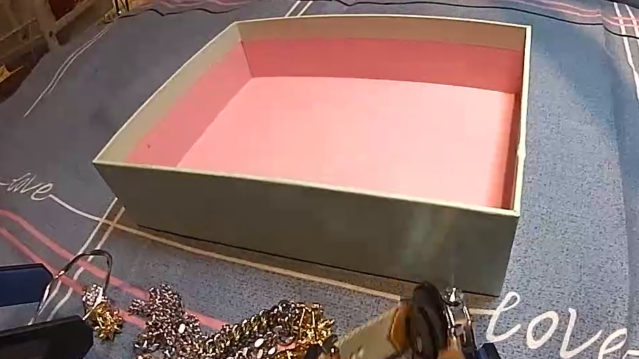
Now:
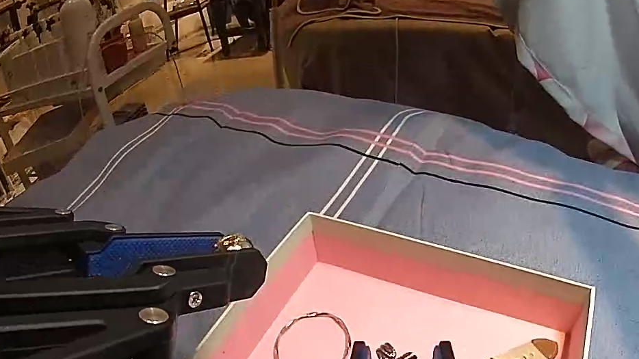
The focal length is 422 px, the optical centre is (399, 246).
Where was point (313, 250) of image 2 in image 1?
[244, 61]
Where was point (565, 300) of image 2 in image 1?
[501, 48]
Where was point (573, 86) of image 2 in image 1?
out of view
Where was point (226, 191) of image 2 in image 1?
[166, 54]
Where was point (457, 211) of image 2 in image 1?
hidden
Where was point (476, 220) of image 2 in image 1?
hidden
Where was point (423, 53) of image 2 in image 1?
out of view
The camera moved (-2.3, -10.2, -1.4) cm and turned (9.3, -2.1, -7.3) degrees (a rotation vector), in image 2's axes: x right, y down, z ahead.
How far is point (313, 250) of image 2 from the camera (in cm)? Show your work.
Same point in image 1: (244, 61)
Lens distortion: too large to triangulate
Depth by eye ≈ 30.9 cm
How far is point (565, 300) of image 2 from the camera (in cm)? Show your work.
Same point in image 1: (501, 48)
Lens distortion: too large to triangulate
Depth by eye ≈ 24.9 cm
